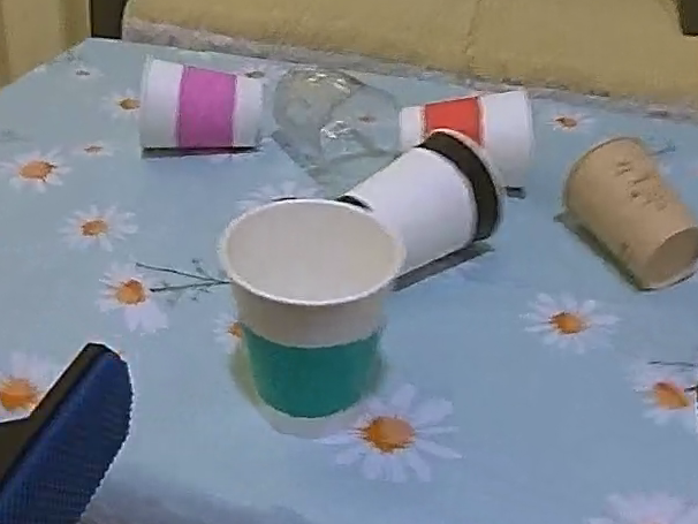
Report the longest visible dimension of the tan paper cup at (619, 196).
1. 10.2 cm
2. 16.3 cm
1

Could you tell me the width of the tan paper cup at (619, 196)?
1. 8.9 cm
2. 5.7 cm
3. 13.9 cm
2

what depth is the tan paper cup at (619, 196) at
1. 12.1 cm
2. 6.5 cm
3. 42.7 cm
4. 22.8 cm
3

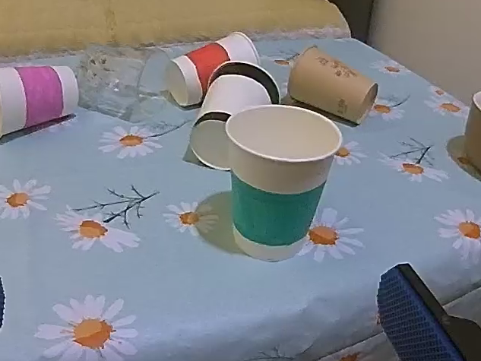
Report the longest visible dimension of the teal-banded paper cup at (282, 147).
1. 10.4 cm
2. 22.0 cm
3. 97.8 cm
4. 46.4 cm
1

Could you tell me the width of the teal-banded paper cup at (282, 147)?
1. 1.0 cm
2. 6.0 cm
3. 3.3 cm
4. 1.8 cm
2

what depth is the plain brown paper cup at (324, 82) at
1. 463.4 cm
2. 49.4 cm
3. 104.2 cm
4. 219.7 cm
2

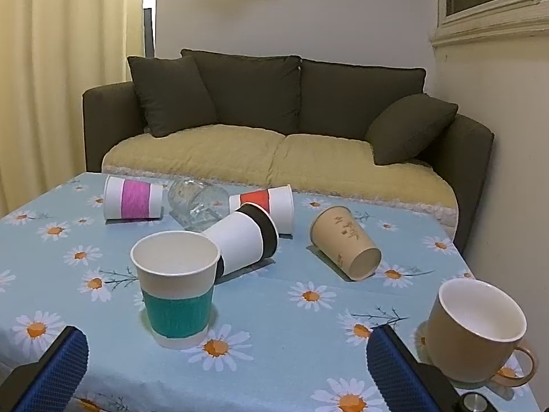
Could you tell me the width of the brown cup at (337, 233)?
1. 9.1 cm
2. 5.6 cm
2

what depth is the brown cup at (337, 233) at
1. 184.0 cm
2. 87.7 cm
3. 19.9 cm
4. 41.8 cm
4

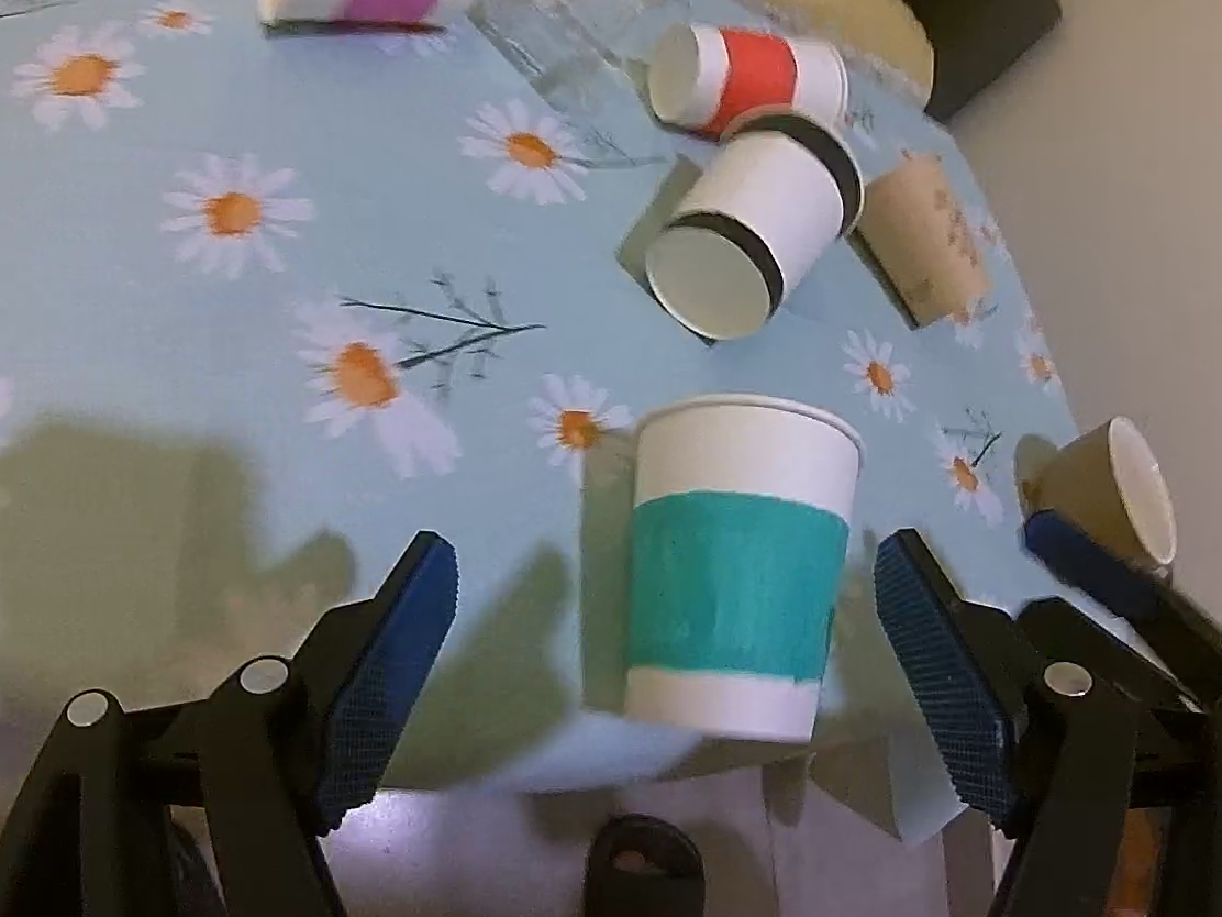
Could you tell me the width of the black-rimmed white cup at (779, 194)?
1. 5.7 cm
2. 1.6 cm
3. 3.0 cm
1

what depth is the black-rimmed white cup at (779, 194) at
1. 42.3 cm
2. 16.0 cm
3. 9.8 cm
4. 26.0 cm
4

